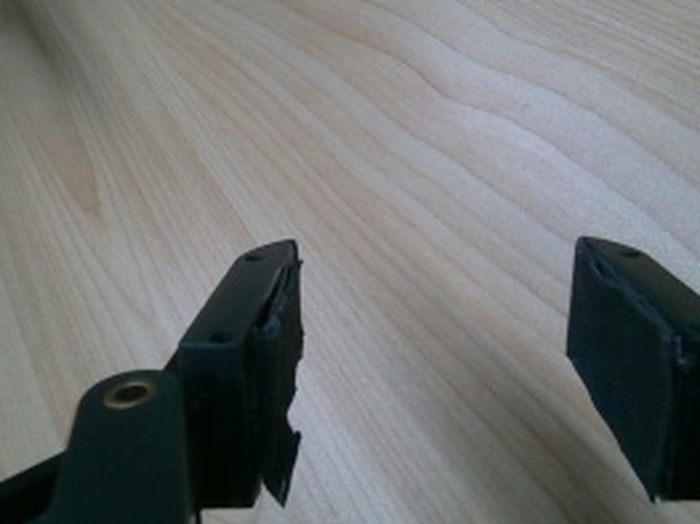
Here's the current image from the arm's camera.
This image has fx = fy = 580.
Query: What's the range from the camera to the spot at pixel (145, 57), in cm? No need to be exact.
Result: about 23 centimeters
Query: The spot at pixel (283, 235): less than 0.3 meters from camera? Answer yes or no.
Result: yes
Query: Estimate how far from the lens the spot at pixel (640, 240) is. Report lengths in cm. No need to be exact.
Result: about 13 centimeters
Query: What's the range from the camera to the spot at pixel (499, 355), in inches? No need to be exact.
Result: about 5 inches
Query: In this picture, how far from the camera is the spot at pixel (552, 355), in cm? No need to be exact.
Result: about 13 centimeters
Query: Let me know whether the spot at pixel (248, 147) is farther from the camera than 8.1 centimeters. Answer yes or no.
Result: yes
